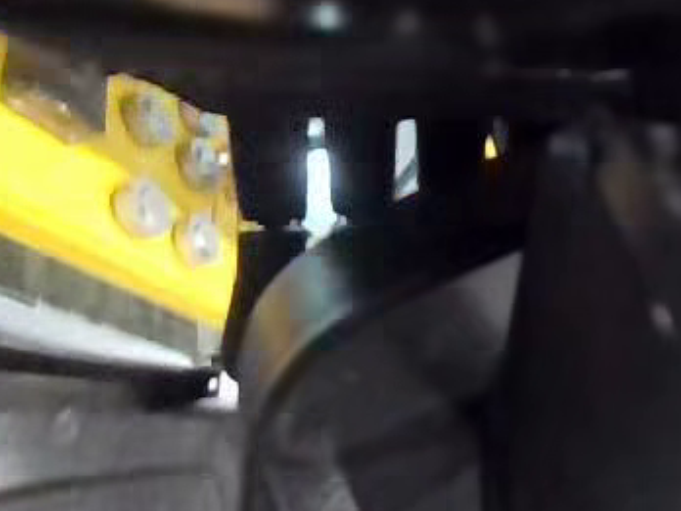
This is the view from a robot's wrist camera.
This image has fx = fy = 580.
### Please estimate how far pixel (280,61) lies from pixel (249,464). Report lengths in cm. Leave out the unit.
5.3

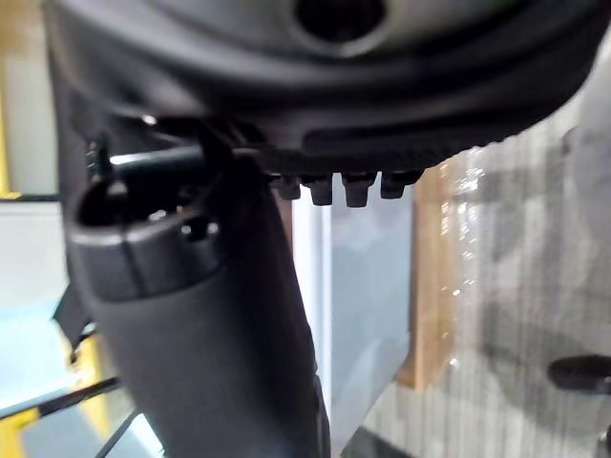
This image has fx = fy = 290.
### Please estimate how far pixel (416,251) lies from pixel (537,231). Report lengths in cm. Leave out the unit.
24.0

